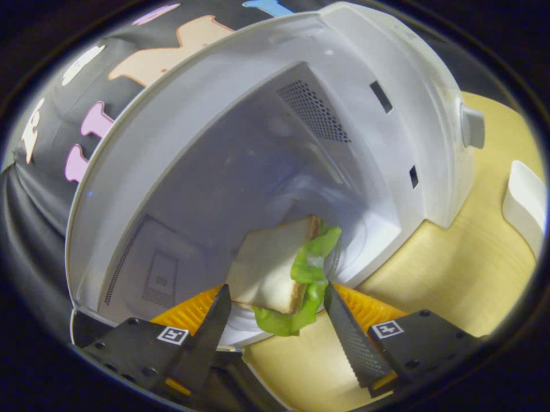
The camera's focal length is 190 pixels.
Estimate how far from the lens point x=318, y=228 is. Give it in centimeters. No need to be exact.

17 centimeters

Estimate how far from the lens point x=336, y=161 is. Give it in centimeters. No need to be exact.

16 centimeters

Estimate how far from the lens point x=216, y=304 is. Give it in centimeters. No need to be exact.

10 centimeters

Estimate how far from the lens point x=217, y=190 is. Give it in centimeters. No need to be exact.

38 centimeters

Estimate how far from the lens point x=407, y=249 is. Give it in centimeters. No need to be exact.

17 centimeters

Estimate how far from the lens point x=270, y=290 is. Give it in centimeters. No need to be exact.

15 centimeters

